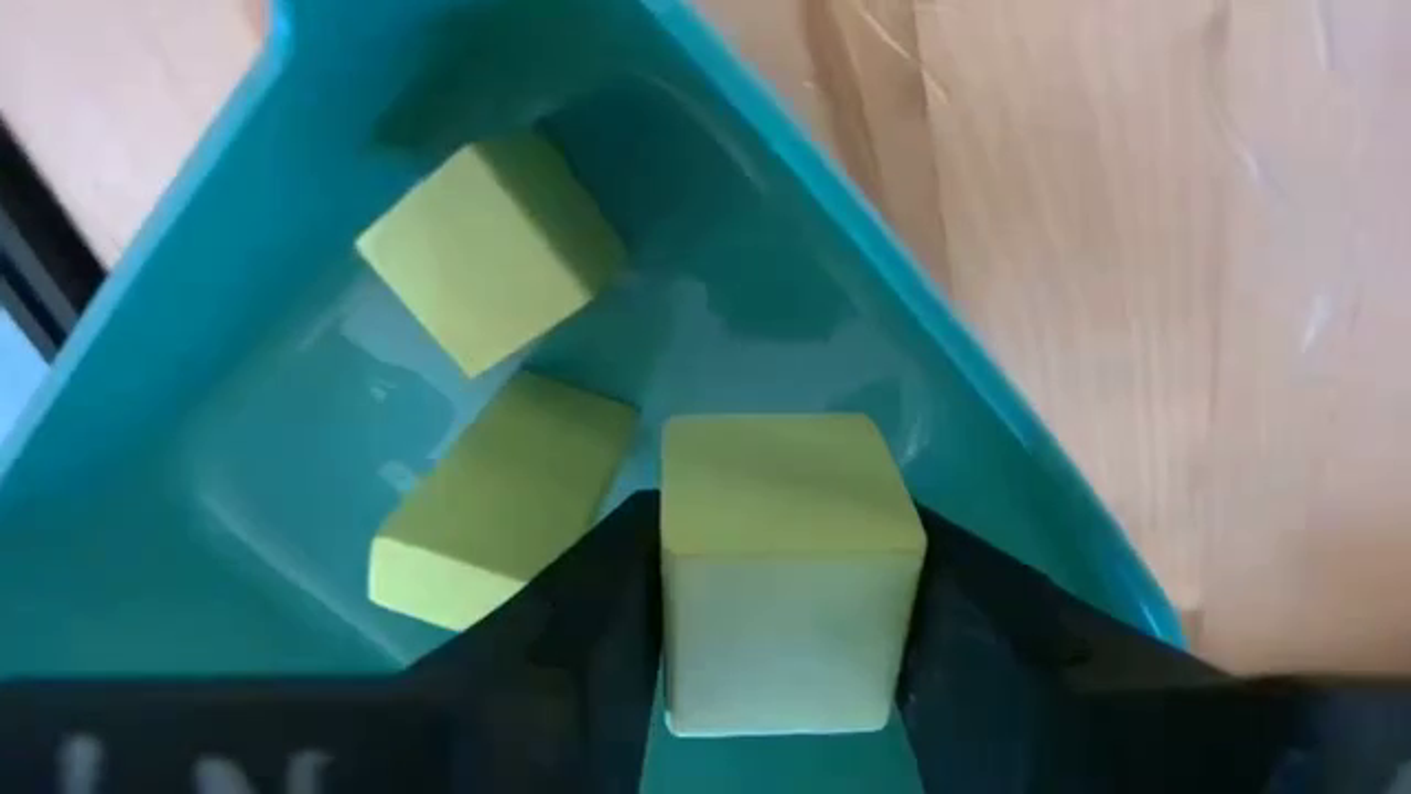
width across the light green block (inches) = 1
